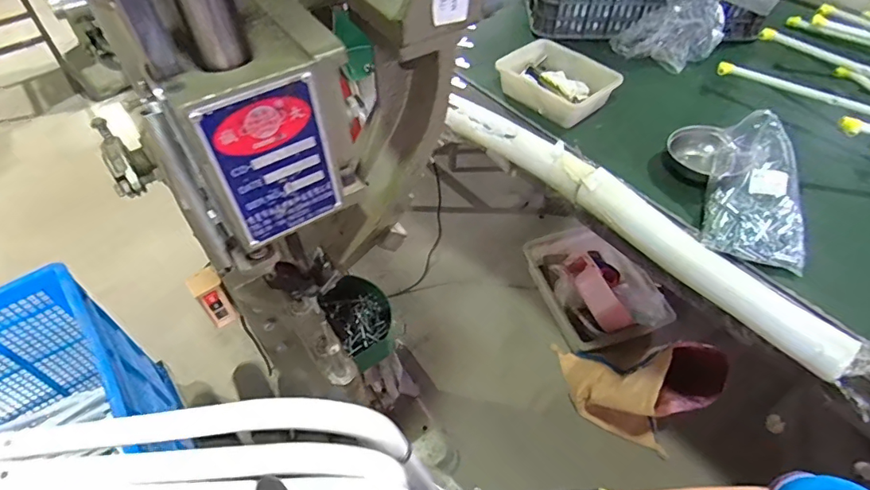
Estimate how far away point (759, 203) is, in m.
0.749
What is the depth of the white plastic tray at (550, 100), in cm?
110.7
